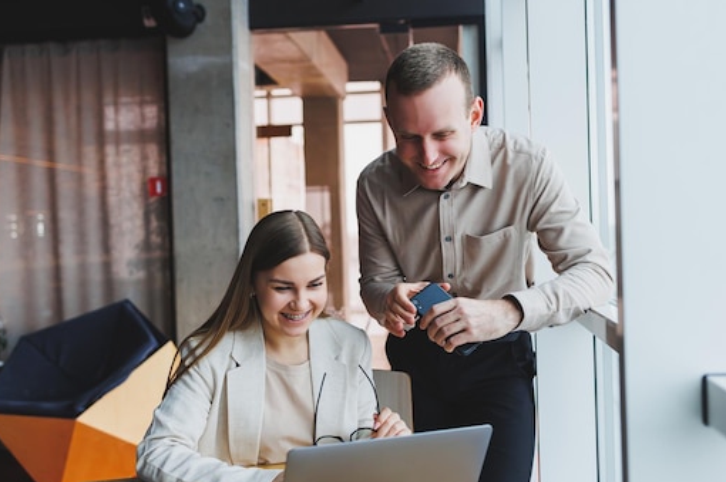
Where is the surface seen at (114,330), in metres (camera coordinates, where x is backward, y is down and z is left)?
(-5.52, 0.56, 1.56)

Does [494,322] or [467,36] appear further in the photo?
[467,36]

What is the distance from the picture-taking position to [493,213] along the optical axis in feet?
7.97

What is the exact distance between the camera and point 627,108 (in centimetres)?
152

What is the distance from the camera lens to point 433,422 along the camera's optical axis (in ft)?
8.06

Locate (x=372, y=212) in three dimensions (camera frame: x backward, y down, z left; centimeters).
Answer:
(-258, -8, -3)

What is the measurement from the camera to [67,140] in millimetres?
5948

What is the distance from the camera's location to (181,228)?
568cm

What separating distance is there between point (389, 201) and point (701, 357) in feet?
3.84

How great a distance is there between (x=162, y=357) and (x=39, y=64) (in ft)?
7.43

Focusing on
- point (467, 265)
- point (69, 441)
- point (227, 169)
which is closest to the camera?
point (467, 265)

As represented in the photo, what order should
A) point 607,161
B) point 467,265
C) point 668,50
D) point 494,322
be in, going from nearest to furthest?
point 668,50 < point 494,322 < point 467,265 < point 607,161

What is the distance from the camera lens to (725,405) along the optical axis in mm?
1419

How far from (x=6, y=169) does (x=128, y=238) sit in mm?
965

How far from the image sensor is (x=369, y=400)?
7.41 ft

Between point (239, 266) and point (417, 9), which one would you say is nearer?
point (239, 266)

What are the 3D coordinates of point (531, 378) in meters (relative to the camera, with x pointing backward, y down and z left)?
(-2.44, 0.38, -0.47)

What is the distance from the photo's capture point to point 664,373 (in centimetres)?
153

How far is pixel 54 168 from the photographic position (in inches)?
234

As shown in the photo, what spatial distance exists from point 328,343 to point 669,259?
39.6 inches

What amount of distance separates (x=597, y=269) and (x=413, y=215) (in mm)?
536

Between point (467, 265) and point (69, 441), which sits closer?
point (467, 265)

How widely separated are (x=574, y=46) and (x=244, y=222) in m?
2.92
